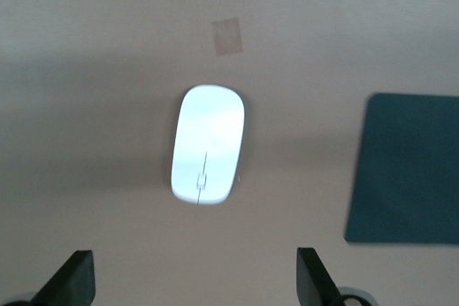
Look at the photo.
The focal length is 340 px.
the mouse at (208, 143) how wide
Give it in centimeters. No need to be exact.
6 centimeters
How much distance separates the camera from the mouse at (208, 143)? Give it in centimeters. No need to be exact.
About 32 centimeters from the camera.
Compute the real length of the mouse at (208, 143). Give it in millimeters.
I'd say 116 millimeters.
